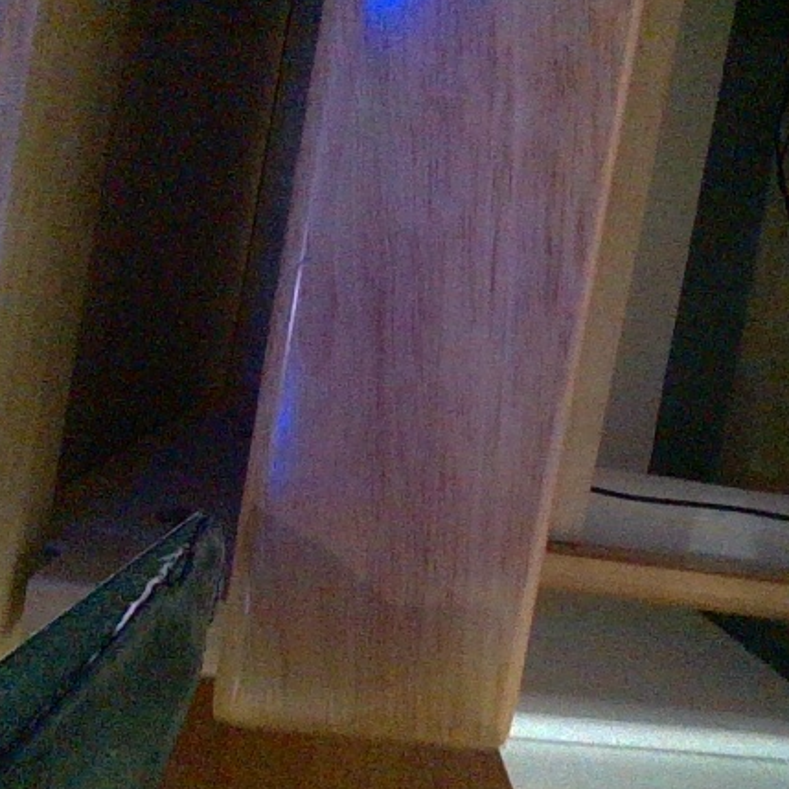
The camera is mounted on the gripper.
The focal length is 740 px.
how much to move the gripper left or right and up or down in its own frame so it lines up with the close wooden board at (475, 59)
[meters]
0.005m left, 0.058m up

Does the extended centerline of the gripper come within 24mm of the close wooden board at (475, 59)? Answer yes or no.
no

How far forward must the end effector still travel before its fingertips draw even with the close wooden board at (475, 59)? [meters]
0.033m

